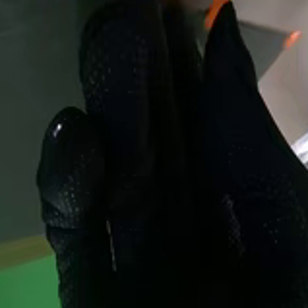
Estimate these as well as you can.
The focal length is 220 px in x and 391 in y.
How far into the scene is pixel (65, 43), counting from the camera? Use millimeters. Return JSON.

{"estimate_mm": 128}

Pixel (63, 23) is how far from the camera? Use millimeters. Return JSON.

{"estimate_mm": 121}

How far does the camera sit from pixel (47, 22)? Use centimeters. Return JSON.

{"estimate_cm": 12}

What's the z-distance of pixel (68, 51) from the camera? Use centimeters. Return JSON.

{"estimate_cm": 13}

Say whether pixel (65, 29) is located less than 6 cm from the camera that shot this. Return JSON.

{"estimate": false}

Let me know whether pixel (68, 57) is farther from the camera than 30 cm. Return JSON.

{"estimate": false}

